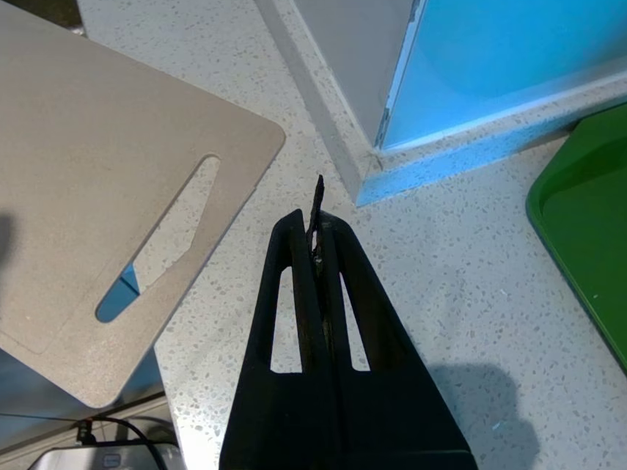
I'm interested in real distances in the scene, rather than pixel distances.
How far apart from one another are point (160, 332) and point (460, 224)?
0.785 feet

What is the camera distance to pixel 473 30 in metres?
0.240

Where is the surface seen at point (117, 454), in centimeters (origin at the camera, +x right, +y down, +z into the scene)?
(-39.5, 44.3, 90.1)

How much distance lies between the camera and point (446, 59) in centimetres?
25.4

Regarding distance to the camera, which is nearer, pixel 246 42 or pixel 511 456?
pixel 511 456

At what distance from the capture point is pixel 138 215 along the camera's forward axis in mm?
363

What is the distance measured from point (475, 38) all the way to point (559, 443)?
25.5 cm

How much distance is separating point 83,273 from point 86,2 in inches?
11.39

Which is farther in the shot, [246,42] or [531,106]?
[246,42]

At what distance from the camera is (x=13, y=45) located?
1.388 feet

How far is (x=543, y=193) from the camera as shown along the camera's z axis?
37.3 cm

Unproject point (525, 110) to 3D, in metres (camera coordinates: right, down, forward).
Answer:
(0.151, -0.090, 0.353)

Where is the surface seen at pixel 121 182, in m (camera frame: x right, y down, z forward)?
(-0.158, -0.044, 0.373)

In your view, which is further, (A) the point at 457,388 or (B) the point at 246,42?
(B) the point at 246,42

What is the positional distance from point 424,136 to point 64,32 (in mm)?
354

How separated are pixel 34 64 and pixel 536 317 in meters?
0.476

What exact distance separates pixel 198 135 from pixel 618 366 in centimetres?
35.7

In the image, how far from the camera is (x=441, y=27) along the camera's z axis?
0.227m

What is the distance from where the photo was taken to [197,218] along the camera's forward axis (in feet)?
1.199

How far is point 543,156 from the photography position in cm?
40.0

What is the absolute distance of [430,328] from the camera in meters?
0.339
